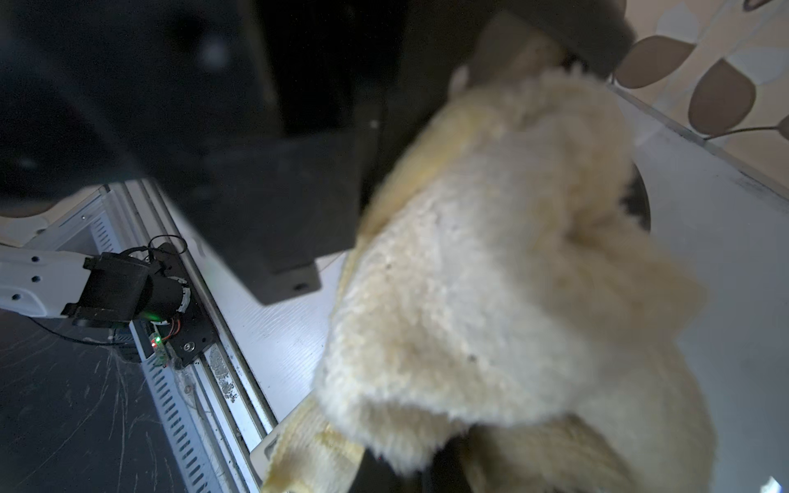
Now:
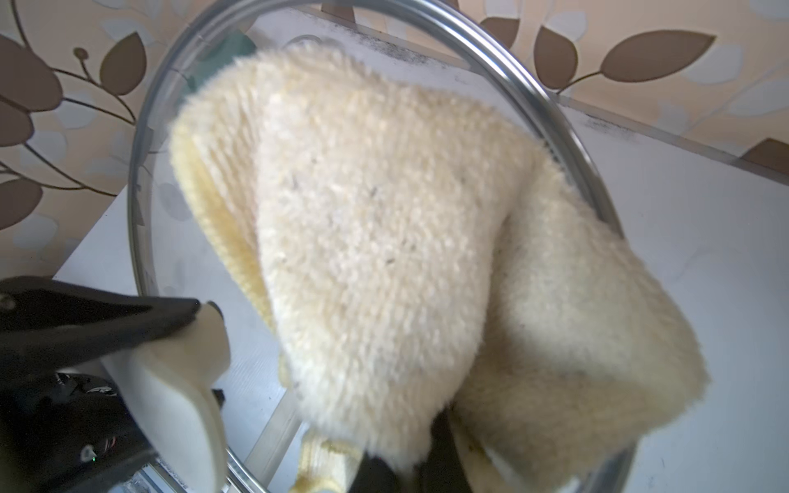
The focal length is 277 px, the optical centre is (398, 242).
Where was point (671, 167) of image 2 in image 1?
out of view
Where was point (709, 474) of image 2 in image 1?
out of view
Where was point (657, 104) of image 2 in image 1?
out of view
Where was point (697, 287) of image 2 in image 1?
out of view
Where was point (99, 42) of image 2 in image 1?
out of view
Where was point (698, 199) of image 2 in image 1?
out of view
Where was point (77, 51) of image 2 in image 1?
out of view
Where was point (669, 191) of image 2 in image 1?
out of view
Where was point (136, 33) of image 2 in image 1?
out of view
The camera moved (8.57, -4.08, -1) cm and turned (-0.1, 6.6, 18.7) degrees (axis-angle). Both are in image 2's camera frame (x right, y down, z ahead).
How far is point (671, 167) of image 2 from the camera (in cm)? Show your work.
In image 1: out of view, so can't triangulate
Depth by eye ≈ 41.0 cm
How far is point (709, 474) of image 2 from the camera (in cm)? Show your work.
In image 1: out of view, so can't triangulate
Depth by eye ≈ 31.4 cm
